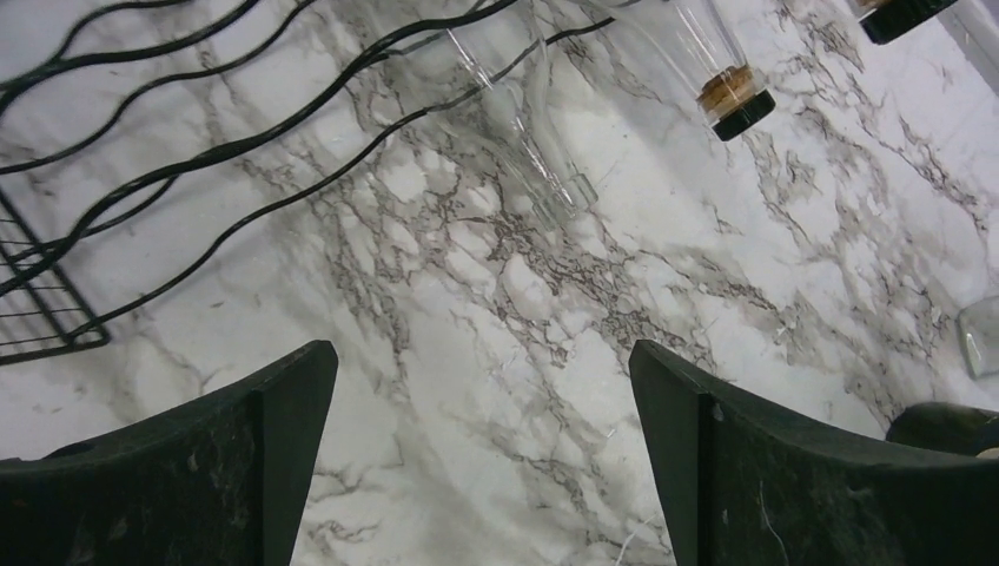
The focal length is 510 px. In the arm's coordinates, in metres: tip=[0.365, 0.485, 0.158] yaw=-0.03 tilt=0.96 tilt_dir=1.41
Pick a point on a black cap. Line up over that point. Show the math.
Black cap: pixel (751, 112)
Going straight down, the gripper lands at: (448, 338)
Offset right in the image ≈ 0.134 m
Offset up in the image ≈ 0.105 m
Image right, in the arm's axes = (cos(yaw), sin(yaw)) = (cos(-0.03), sin(-0.03)) = (1.000, -0.030)
Image up, in the arm's axes = (-sin(yaw), cos(yaw)) = (0.030, 1.000)
Move = offset right * image right + offset up * image up = 0.134 * (1.000, -0.030) + 0.105 * (0.030, 1.000) = (0.137, 0.101) m
Goal = tip + move = (0.365, 0.485) + (0.137, 0.101) = (0.502, 0.586) m
Distance to move = sqrt(0.137^2 + 0.101^2) = 0.170 m
Lined up already (within 0.02 m)? 0.170 >= 0.02, so no
